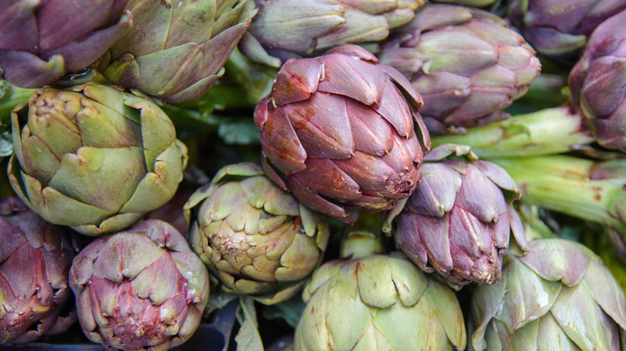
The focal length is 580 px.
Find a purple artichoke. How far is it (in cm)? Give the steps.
Location: (343, 131)
Opposite edges: (275, 82), (415, 186)
Span in pixels = √((415 - 275)² + (186 - 82)²) = 174 px
Actual span ≈ 8.3 cm
Distance = focal length · actual span / span in pixels = 580 · 8.3 / 174 = 27.7 cm
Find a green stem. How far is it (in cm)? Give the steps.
Location: (524, 135)
Opposite edges: (432, 145), (587, 131)
Span in pixels = √((587 - 432)² + (145 - 131)²) = 156 px
Actual span ≈ 9.2 cm
Distance = focal length · actual span / span in pixels = 580 · 9.2 / 156 = 34.2 cm
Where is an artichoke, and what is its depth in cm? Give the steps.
Location: (93, 157)
Opposite edges: (14, 146), (183, 168)
Span in pixels = √((183 - 14)² + (168 - 146)²) = 170 px
Actual span ≈ 8.1 cm
Distance = focal length · actual span / span in pixels = 580 · 8.1 / 170 = 27.6 cm
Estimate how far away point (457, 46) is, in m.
0.322
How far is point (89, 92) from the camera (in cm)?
27.0
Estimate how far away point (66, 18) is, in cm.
24.9
